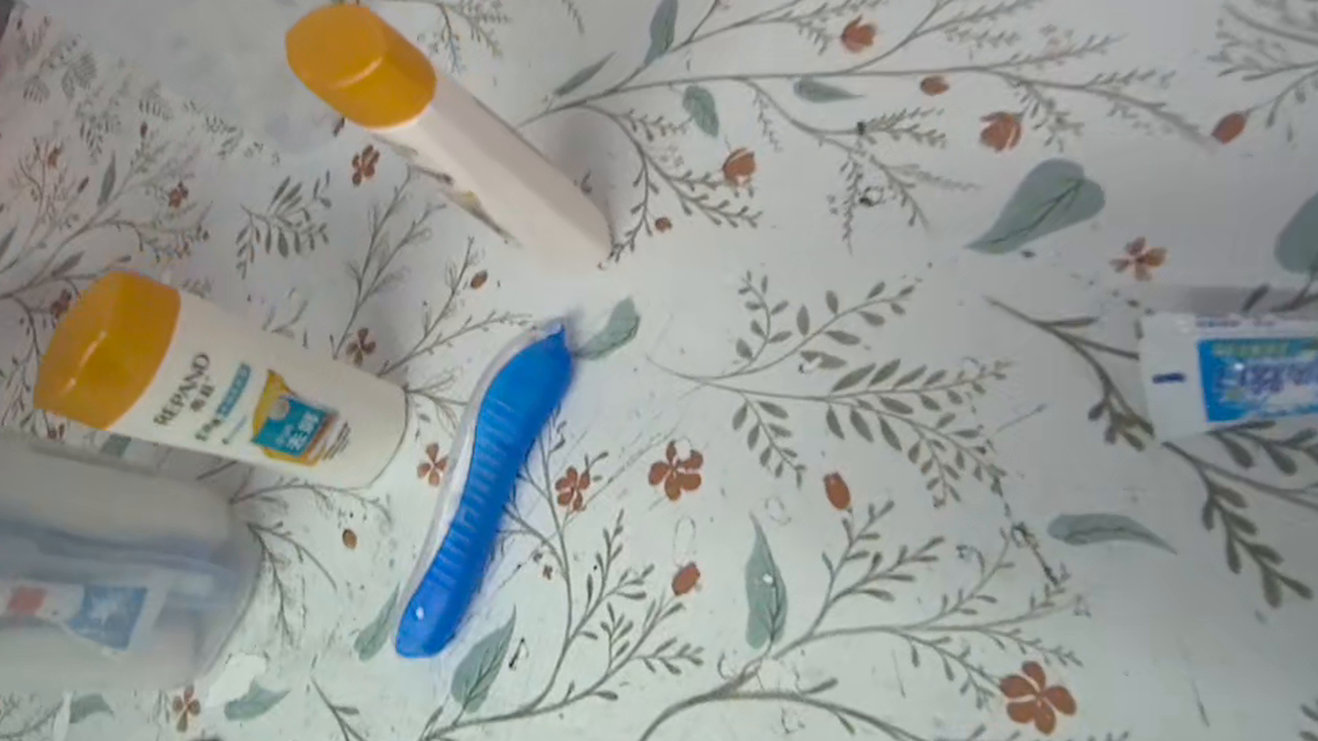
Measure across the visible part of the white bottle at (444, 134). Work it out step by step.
True size ≈ 12.0 cm
Edge pixels: (301, 19), (601, 259)
Apparent size = √((601 - 301)² + (259 - 19)²) = 384 px
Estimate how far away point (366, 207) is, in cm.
38.8
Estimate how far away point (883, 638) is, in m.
0.232
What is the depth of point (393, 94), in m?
0.226
